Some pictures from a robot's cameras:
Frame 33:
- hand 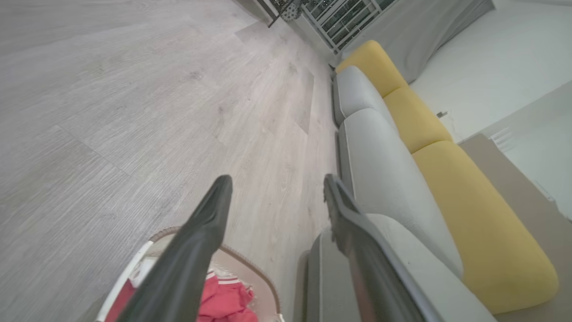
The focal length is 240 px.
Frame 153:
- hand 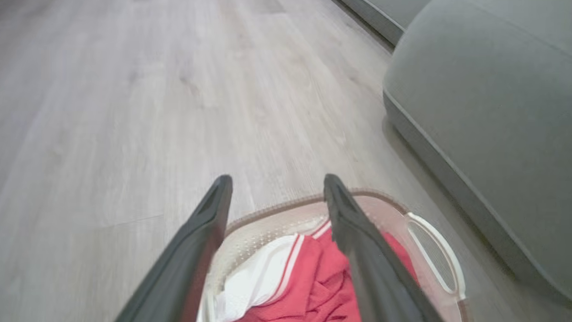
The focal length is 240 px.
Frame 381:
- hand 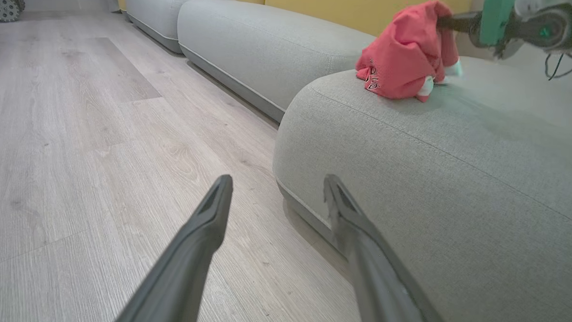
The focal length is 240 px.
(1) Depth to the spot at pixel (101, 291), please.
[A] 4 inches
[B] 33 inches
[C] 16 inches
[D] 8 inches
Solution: C
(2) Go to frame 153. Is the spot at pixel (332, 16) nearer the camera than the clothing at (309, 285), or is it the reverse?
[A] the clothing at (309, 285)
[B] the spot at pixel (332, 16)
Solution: A
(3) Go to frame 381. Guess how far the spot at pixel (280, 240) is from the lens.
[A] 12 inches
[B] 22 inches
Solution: B
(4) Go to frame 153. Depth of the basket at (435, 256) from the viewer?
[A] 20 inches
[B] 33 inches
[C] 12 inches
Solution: C
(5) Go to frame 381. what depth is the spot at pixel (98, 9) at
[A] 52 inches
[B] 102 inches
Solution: B
